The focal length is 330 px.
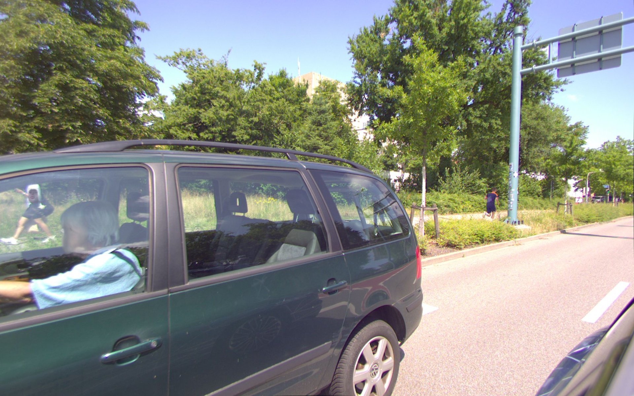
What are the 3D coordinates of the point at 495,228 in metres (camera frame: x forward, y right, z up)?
(10.14, 5.66, -1.03)

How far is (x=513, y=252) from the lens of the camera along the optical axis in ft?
28.4

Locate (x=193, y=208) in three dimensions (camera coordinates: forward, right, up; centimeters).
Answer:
(166, -60, -7)

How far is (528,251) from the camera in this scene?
8629 mm

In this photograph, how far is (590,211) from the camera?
59.3 ft

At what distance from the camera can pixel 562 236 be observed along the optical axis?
12140 millimetres

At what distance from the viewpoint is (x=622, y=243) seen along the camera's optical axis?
10482mm

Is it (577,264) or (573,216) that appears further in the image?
(573,216)

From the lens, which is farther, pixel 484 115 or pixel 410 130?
pixel 484 115

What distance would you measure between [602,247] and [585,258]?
9.00ft

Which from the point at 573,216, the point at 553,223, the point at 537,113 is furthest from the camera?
the point at 537,113

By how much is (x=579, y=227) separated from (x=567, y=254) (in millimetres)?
9036

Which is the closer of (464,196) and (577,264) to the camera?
(577,264)

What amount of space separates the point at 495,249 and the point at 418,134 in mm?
3864

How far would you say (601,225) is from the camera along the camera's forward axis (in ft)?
55.8

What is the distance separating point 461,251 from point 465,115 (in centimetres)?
1844

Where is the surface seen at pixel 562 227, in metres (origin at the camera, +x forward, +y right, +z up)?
(14.30, 10.91, -1.40)

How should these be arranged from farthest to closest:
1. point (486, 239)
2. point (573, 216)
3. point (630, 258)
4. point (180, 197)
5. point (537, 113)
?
point (537, 113) > point (573, 216) > point (486, 239) > point (630, 258) > point (180, 197)

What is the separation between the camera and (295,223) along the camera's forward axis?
3598 millimetres

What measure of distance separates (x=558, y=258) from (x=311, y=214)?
7.32 m

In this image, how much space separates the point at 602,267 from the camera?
276 inches

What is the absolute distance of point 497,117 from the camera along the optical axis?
2315cm

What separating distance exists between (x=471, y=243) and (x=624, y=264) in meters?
3.18
